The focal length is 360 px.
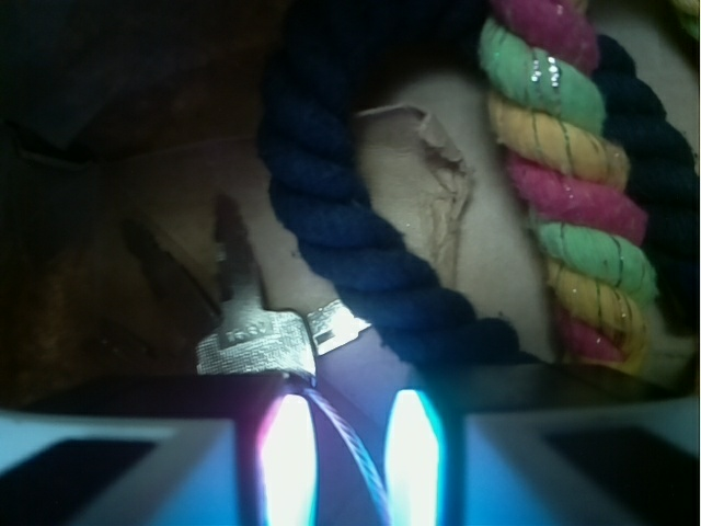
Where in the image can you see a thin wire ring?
[356, 449]

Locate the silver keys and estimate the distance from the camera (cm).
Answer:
[257, 334], 7.6 cm

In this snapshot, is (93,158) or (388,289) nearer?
(388,289)

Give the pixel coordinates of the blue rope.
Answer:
[329,208]

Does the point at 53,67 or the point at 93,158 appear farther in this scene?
the point at 93,158

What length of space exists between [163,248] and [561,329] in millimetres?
90

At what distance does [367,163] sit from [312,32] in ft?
0.091

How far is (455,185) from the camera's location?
0.243 feet

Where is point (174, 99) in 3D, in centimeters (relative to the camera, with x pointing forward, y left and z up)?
(8.7, 3.9, 4.2)

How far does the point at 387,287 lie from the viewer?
6.5 centimetres

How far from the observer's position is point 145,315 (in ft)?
0.290

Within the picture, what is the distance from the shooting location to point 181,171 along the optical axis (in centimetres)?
9.0

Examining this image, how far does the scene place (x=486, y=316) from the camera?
72mm

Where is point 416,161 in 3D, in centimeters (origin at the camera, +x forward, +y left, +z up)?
(7.6, -1.8, 2.3)

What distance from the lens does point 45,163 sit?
77 millimetres

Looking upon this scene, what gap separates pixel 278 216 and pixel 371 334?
0.102 feet

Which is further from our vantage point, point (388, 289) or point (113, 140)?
point (113, 140)

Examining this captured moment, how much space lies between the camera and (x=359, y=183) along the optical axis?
0.215 feet

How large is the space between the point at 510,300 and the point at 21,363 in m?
0.108

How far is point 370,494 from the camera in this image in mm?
73
